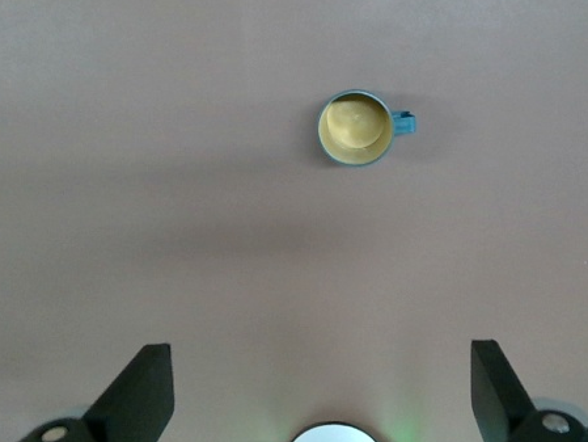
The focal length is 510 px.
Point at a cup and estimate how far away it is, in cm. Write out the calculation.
Position in the image: (359, 127)
Opposite edges: (323, 111), (391, 145)
Size in pixels = √((391 - 323)² + (145 - 111)²) = 76 px
Physical size ≈ 9.3 cm
Distance = focal length · physical size / size in pixels = 510 · 9.3 / 76 = 62.4 cm
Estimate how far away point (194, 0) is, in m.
0.600
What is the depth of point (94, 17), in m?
0.607
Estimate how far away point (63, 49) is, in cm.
61.5
